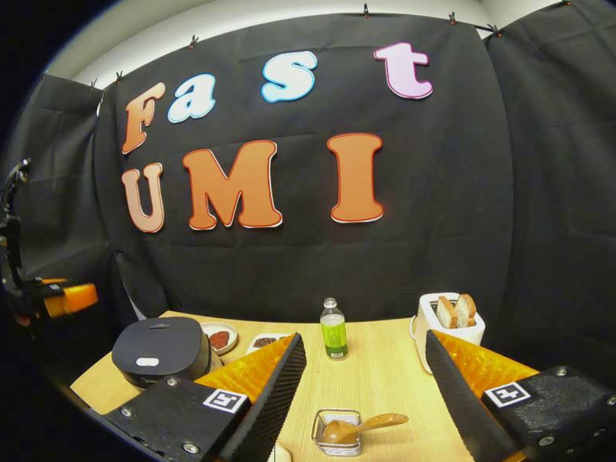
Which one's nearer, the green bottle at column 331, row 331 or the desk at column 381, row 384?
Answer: The desk.
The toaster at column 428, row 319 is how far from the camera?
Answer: 437 millimetres.
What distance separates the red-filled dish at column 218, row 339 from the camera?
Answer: 675 millimetres.
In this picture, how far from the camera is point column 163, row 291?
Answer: 957 millimetres.
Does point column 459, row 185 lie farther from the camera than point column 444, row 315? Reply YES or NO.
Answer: YES.
